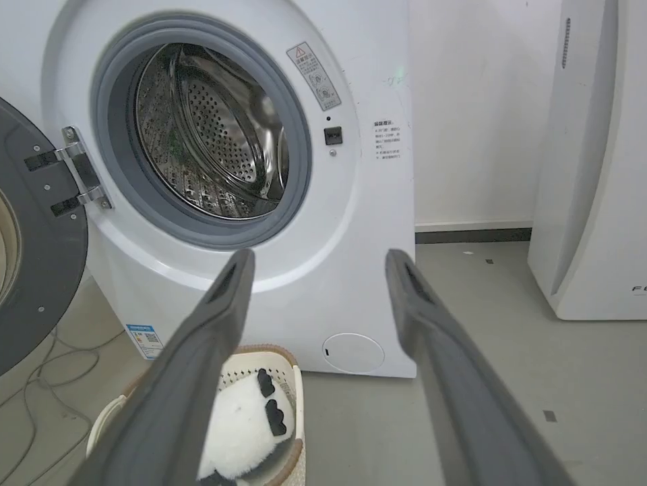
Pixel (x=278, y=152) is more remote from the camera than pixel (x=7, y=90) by 37.8cm.
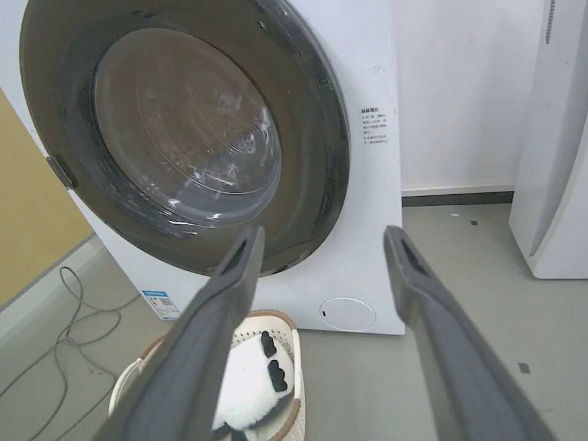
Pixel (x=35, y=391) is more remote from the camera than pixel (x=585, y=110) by 30.9cm.
